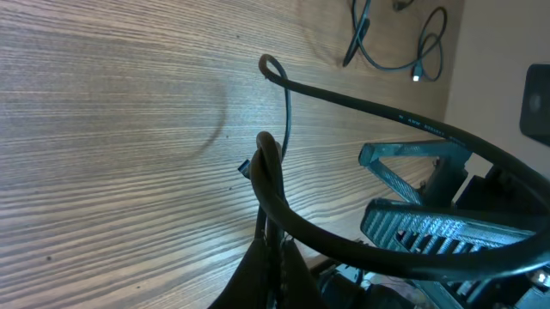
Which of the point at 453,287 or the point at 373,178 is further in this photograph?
the point at 373,178

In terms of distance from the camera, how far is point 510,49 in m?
0.680

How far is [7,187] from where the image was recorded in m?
0.211

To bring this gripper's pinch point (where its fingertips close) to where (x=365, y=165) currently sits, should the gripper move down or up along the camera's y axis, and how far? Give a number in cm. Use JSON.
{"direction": "up", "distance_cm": 2.6}

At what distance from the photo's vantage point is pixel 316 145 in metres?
0.445

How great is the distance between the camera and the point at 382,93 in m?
0.547

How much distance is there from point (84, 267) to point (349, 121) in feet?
1.378

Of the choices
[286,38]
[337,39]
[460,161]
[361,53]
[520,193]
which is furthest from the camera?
[361,53]

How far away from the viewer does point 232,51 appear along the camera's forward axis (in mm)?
315

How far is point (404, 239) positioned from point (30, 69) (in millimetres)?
275

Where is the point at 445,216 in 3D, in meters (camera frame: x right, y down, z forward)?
(0.071, 0.026, 0.115)

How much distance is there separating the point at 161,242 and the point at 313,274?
29.7 cm

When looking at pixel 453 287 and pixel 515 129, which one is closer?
pixel 453 287

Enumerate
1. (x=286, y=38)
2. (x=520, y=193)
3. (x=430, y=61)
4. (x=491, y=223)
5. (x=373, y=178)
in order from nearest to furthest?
(x=491, y=223) → (x=520, y=193) → (x=286, y=38) → (x=373, y=178) → (x=430, y=61)

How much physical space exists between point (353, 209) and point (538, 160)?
1.647ft

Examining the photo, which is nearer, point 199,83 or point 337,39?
point 199,83

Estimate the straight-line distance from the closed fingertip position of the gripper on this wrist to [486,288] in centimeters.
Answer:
9.8

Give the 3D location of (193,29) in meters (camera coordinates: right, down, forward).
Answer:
(-0.083, -0.128, 0.282)

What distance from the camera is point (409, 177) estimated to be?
0.714 metres

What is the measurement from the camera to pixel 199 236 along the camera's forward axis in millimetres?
334

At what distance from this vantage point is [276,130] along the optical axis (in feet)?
1.254

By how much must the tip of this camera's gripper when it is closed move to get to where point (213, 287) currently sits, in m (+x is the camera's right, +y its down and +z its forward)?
(-0.081, 0.139, 0.268)

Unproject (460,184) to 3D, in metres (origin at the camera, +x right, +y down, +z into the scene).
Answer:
(0.137, 0.022, 0.205)

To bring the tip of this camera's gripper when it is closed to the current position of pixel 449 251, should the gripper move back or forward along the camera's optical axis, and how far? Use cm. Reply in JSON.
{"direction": "forward", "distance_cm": 2.4}

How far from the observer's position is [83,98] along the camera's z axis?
0.232 meters

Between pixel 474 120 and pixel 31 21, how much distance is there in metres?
0.905

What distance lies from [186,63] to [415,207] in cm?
25.1
